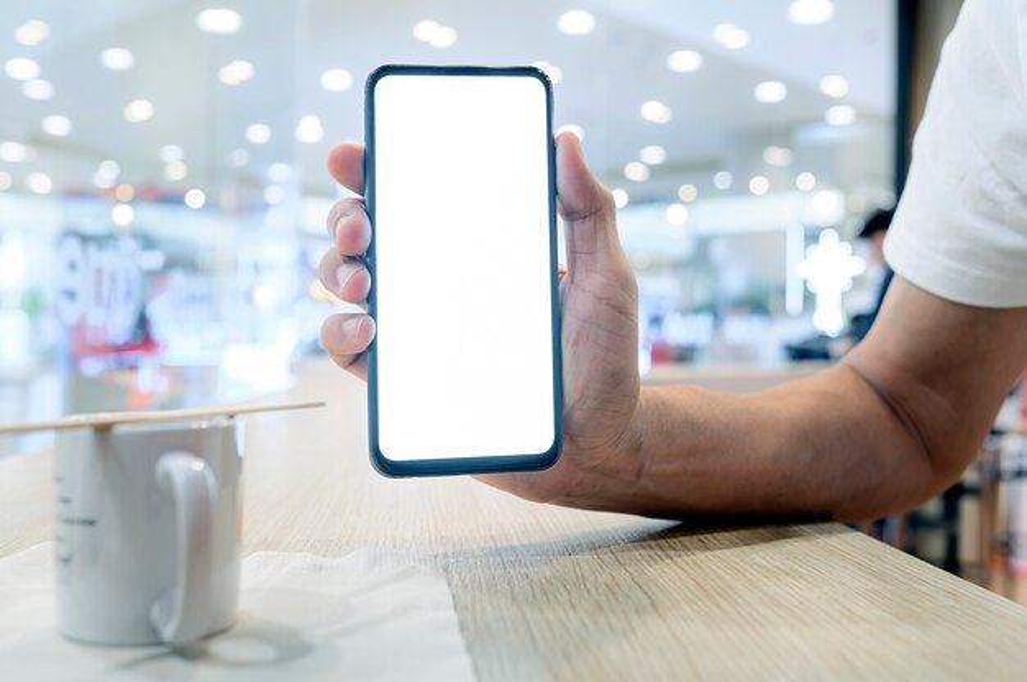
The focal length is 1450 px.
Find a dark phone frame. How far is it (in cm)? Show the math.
Pixel: (371, 300)
Edge pixels: (453, 68), (466, 471)
Span in pixels = √((466 − 453)² + (471 − 68)²) = 403 px
Physical span ≈ 17.5 cm
Distance from the camera = focal length × physical span ÷ span in pixels = 1450 × 17.5 ÷ 403 = 63.0 cm
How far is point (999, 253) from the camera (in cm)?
82.1
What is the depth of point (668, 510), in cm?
72.6
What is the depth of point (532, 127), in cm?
63.7
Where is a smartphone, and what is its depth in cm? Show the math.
Pixel: (463, 269)
Edge pixels: (460, 69), (466, 472)
Span in pixels = √((466 − 460)² + (472 − 69)²) = 403 px
Physical span ≈ 17.7 cm
Distance from the camera = focal length × physical span ÷ span in pixels = 1450 × 17.7 ÷ 403 = 63.7 cm
